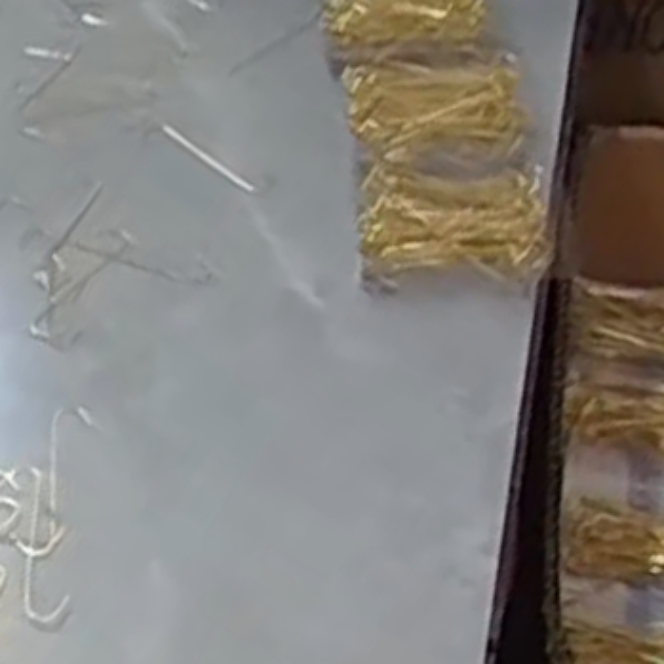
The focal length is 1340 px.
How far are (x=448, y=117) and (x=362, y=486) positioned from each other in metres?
0.19

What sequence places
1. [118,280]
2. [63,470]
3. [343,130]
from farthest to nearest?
1. [343,130]
2. [118,280]
3. [63,470]

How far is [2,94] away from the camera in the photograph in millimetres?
602

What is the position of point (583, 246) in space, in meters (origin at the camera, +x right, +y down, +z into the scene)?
(0.143, -0.048, 0.794)

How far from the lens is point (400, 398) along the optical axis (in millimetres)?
495

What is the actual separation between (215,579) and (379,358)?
0.385 feet

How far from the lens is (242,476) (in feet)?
1.52

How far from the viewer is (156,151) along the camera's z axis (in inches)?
22.90

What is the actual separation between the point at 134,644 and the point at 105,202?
0.20 metres

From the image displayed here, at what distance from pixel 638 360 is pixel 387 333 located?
10.96 inches

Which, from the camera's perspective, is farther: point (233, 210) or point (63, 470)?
point (233, 210)

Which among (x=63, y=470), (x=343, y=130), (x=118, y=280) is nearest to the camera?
(x=63, y=470)

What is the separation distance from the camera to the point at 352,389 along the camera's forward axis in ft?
1.62

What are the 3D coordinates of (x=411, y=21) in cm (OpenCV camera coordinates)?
(3.5, -13.7, 61.9)

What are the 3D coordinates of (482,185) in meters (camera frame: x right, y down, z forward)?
(0.059, -0.058, 0.552)

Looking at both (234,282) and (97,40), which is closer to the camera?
(234,282)

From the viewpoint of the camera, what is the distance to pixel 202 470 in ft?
1.52

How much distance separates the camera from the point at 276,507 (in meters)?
0.46

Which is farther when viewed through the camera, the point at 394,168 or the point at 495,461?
the point at 394,168

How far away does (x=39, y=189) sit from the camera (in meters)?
0.55

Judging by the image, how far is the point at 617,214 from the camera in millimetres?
770

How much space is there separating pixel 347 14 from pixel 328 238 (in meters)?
0.14

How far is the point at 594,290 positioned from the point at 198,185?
31.2 centimetres
